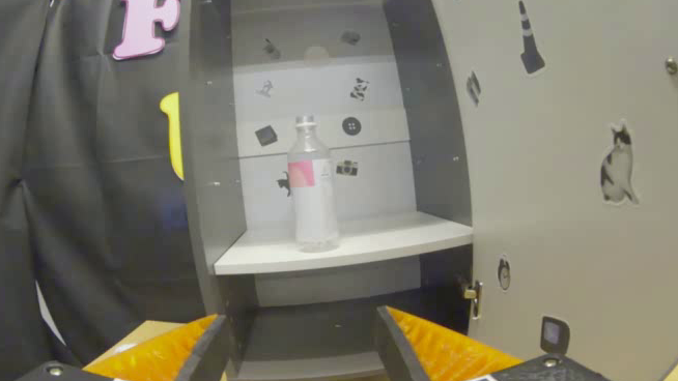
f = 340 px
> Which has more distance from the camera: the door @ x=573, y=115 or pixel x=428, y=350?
door @ x=573, y=115
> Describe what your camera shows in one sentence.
A clear bottle with a pink and white label stands on a white shelf inside a grey cabinet decorated with stickers, with a black curtain to the left and orange-padded gripper fingers at the bottom.
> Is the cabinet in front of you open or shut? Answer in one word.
Open
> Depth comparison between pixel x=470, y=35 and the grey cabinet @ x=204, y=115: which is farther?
grey cabinet @ x=204, y=115
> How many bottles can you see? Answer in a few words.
One bottle.
